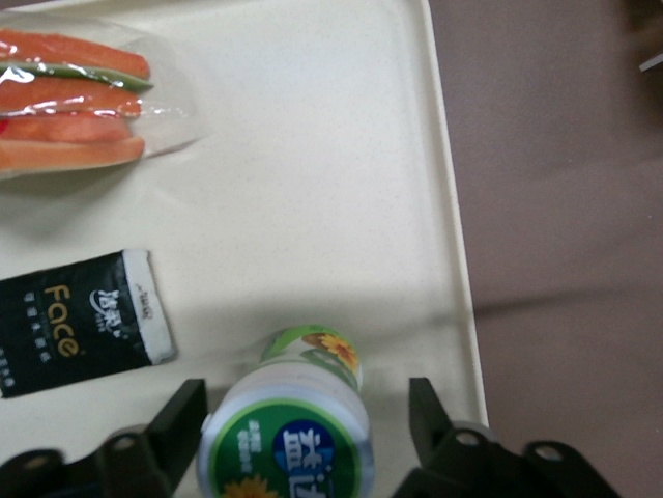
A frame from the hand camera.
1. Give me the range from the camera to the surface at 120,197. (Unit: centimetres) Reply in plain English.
Looking through the camera, the surface at 120,197 is about 19.9 cm away.
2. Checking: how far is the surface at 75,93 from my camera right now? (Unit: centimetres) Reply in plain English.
The camera is separated from the surface at 75,93 by 16.2 cm.
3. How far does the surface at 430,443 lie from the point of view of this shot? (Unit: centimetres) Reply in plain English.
Measured from the camera, the surface at 430,443 is 11.2 cm away.
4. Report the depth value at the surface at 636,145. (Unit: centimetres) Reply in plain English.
The range from the camera to the surface at 636,145 is 19.0 cm.
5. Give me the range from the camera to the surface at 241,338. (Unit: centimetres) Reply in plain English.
The range from the camera to the surface at 241,338 is 20.1 cm.
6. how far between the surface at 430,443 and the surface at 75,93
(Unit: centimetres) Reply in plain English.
As the crow flies, the surface at 430,443 to the surface at 75,93 is 18.5 cm.
